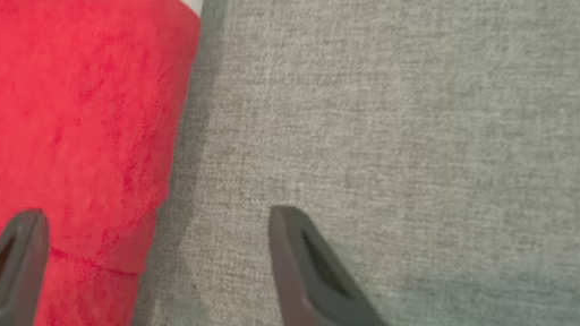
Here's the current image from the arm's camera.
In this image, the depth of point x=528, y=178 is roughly 14.6 centimetres.
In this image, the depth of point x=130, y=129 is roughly 12.9 centimetres.
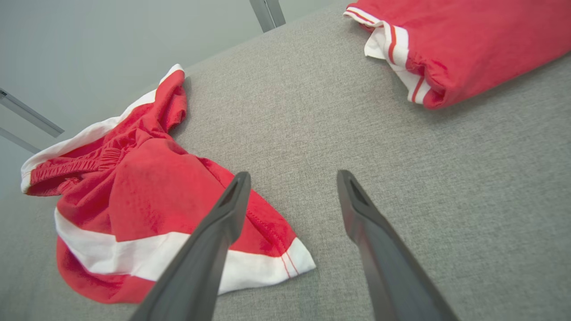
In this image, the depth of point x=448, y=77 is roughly 13.7 centimetres.
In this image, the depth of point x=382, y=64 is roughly 21.1 centimetres.
